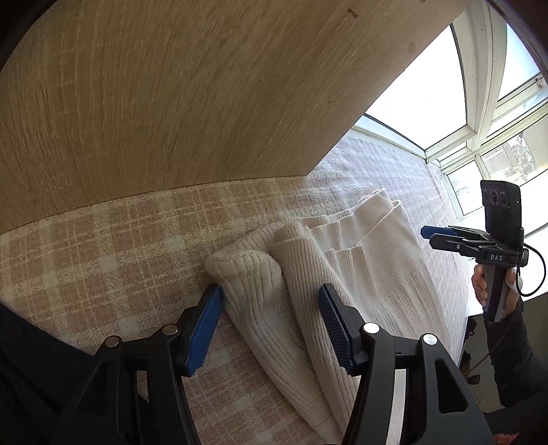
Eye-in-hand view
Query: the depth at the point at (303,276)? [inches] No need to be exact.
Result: 5in
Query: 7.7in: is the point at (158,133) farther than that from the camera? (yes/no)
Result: No
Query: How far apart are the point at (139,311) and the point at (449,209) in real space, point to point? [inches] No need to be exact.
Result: 45in
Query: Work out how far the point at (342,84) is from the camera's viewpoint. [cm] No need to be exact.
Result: 12cm
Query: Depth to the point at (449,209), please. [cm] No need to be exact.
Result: 74cm
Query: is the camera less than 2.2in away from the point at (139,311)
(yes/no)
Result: No
